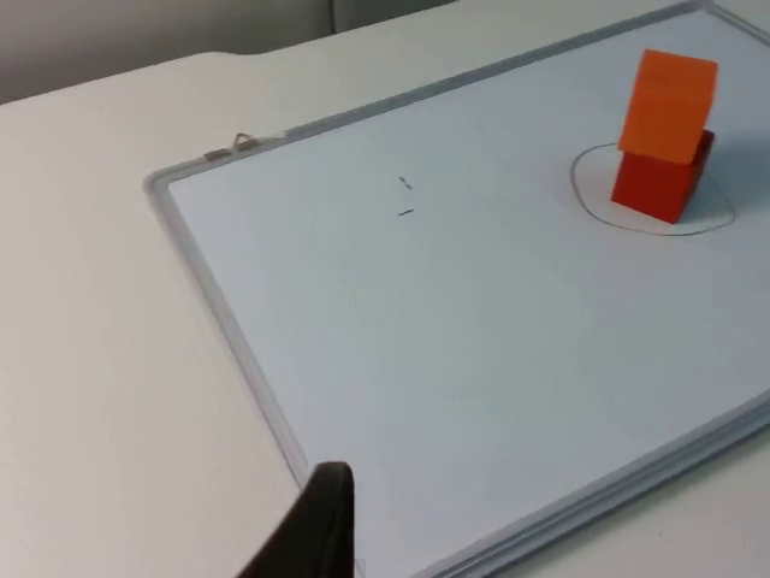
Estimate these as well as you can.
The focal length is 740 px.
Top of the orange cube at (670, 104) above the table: 11.2 cm.
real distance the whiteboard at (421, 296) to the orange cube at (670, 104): 20.2 cm.
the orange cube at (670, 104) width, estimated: 4.7 cm.
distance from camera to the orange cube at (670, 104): 47.6 cm.
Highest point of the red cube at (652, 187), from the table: 5.9 cm.
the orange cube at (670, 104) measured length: 6.9 cm.
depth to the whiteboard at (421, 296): 50.5 cm.
